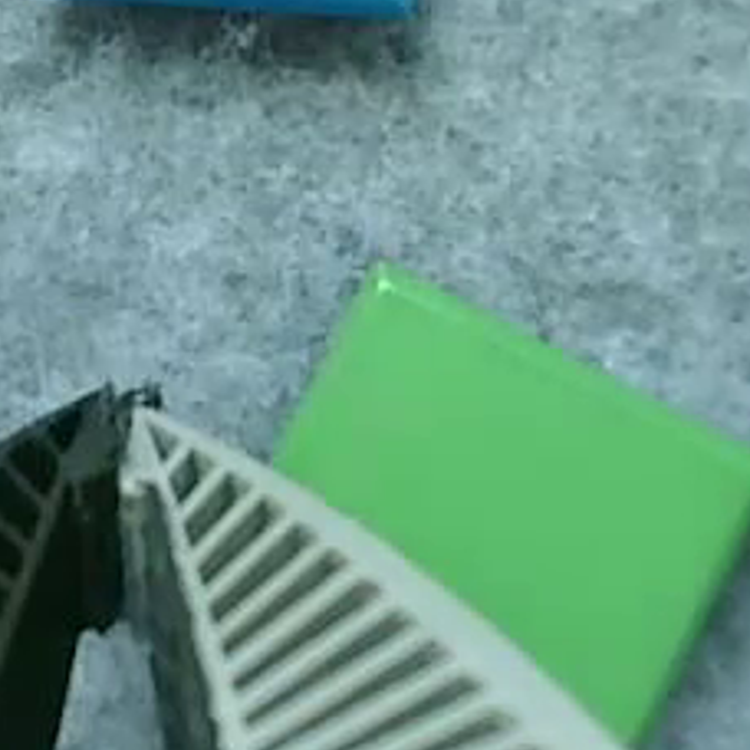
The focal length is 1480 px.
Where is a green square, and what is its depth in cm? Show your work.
Position in the image: (531, 495)
Edges: (304, 396), (711, 605)
Apparent size = √((711 - 304)² + (605 - 396)²) = 458 px
Real size ≈ 3.5 cm
Depth = focal length × real size / apparent size = 1480 × 3.5 / 458 = 11.3 cm
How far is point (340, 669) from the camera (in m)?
0.09
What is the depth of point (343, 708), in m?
0.09
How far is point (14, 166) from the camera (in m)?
0.14
